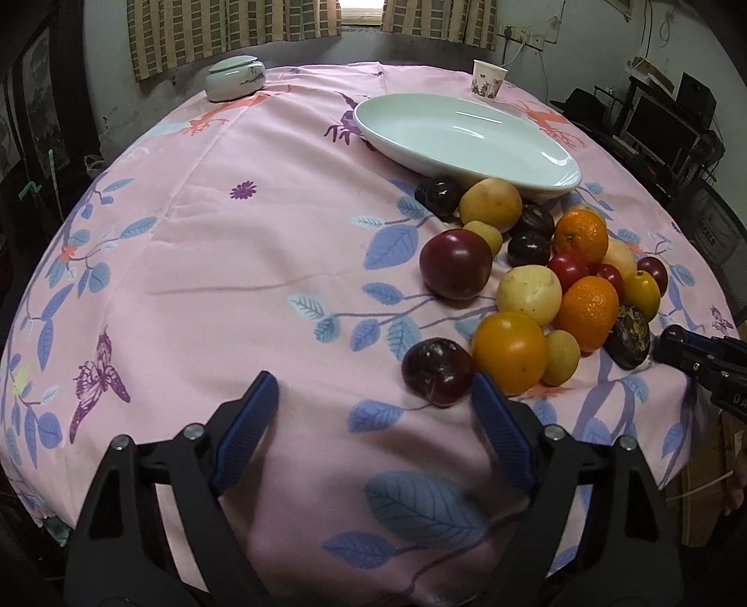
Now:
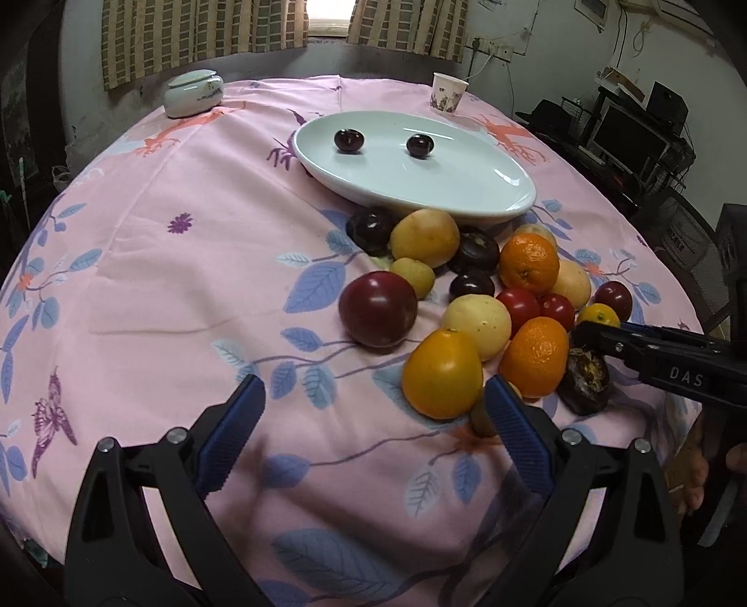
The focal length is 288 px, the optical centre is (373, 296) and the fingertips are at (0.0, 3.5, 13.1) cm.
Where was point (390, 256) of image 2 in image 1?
[458, 222]
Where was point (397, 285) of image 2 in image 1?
[476, 241]
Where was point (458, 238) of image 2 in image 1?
[521, 206]
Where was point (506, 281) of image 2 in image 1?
[560, 251]
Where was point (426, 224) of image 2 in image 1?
[494, 191]
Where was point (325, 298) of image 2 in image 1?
[402, 255]
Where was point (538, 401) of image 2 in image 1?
[592, 354]
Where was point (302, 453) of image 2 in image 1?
[387, 400]
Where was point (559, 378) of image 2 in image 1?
[608, 334]
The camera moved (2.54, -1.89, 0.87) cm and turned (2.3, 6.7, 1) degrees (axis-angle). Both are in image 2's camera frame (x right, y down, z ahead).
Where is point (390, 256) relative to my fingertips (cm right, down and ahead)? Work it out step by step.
In image 1: (458, 222)
Lens distortion: too large to triangulate
Estimated depth ≈ 19.7 cm
Right of the camera = (x - centre x) × depth / focal length = (390 - 373) × 19.7 / 288 = 1.2 cm
Down from the camera = (y - centre y) × depth / focal length = (256 - 296) × 19.7 / 288 = -2.7 cm
From the fingertips = (right, down, depth) - fingertips = (1.2, -2.7, 19.7) - (0.0, 3.5, 13.1) = (1.2, -6.2, 6.6) cm
Between the fingers? no
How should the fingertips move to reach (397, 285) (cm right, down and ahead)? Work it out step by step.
In image 1: (476, 241)
Lens distortion: too large to triangulate
Estimated depth ≈ 14.4 cm
Right of the camera = (x - centre x) × depth / focal length = (397 - 373) × 14.4 / 288 = 1.2 cm
Down from the camera = (y - centre y) × depth / focal length = (285 - 296) × 14.4 / 288 = -0.6 cm
From the fingertips = (right, down, depth) - fingertips = (1.2, -0.6, 14.4) - (0.0, 3.5, 13.1) = (1.2, -4.1, 1.3) cm
Between the fingers? no
